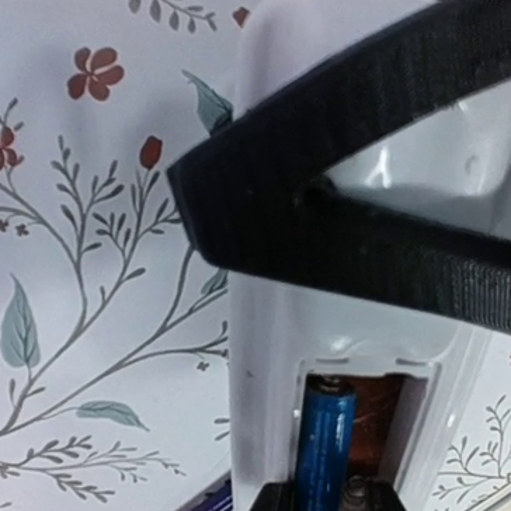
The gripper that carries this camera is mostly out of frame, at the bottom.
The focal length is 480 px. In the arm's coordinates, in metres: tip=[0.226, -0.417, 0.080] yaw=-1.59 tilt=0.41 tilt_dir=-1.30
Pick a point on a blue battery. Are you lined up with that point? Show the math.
Blue battery: pixel (327, 410)
Going straight down, the gripper lands at: (327, 504)
Offset right in the picture ≈ 0.001 m
Offset up in the picture ≈ 0.026 m
Picture right, in the arm's axes = (cos(yaw), sin(yaw)) = (cos(-1.59), sin(-1.59)) = (-0.019, -1.000)
Picture up, in the arm's axes = (-sin(yaw), cos(yaw)) = (1.000, -0.019)
Move = offset right · picture right + offset up · picture up = 0.001 · (-0.019, -1.000) + 0.026 · (1.000, -0.019) = (0.026, -0.001) m
New position = tip + move = (0.226, -0.417) + (0.026, -0.001) = (0.252, -0.418) m
Distance to move = √(0.026² + (-0.001)²) = 0.026 m
Lined up (within 0.02 m)? 0.026 ≥ 0.02, so no
